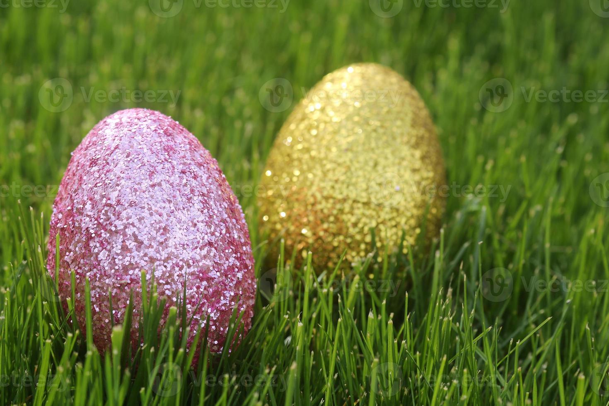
1. I want the one farther from the camera, the golden speckled eggshell at <354, 169> or the pink glitter egg at <151, 227>.
(a) the golden speckled eggshell (b) the pink glitter egg
(a) the golden speckled eggshell
2. how far is it the pink glitter egg at <151, 227> to the golden speckled eggshell at <354, 169>
(a) 36 mm (b) 61 mm (c) 13 mm (d) 21 mm
(b) 61 mm
3. For my lab report, what is the width of the pink glitter egg at <151, 227>?
(a) 17 mm (b) 27 mm (c) 45 mm (d) 73 mm
(c) 45 mm
4. width of the golden speckled eggshell at <354, 169>?
(a) 73 mm (b) 48 mm
(b) 48 mm
